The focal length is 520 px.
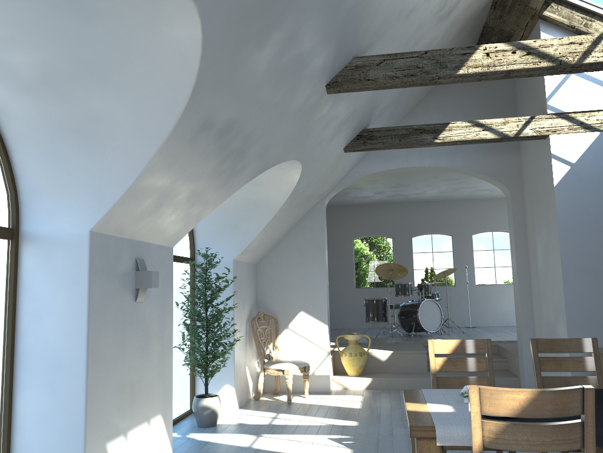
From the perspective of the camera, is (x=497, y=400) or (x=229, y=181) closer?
(x=497, y=400)

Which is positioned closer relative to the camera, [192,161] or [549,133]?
[192,161]

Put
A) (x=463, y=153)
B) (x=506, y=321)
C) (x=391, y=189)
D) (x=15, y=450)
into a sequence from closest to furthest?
(x=15, y=450)
(x=463, y=153)
(x=391, y=189)
(x=506, y=321)

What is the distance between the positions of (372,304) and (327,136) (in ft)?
17.4

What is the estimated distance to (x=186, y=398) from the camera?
6136mm

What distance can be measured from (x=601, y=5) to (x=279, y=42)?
178 inches

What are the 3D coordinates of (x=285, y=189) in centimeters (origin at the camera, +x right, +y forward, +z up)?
(-19, 606, 43)

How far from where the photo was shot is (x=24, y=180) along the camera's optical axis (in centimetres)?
336

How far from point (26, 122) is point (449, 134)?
178 inches

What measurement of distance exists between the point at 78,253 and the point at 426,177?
7.50 metres

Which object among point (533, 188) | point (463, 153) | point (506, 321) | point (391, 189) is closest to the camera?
point (533, 188)

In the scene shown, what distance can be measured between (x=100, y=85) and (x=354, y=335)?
5.55 m

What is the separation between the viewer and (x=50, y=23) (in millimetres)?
2572

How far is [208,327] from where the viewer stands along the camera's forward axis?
226 inches

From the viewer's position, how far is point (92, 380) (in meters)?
3.26

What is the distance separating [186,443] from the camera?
16.2 ft

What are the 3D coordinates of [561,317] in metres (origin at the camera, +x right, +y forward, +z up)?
(2.90, 5.83, -1.02)

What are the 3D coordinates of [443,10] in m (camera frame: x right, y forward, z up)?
(1.40, 5.17, 2.13)

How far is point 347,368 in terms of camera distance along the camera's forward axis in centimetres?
757

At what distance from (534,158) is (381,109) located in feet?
6.80

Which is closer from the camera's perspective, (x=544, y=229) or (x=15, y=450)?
(x=15, y=450)

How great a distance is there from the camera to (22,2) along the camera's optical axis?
2379 millimetres

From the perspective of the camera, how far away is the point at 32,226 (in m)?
3.38
